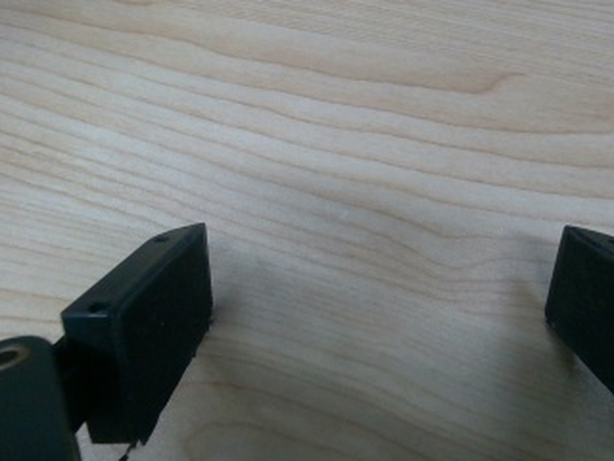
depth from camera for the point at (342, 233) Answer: 111 millimeters
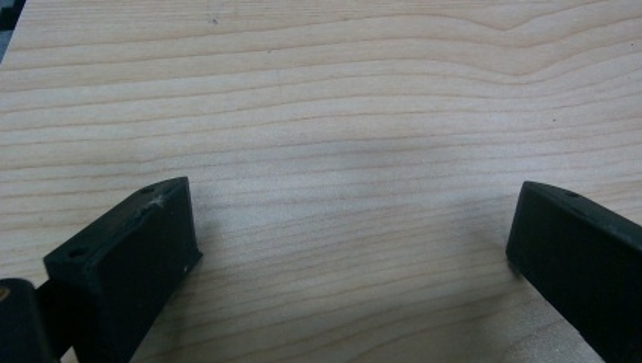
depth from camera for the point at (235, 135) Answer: 118 millimeters
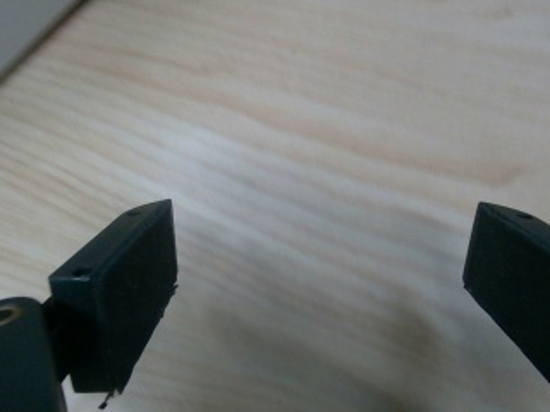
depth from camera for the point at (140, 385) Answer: 107 millimeters
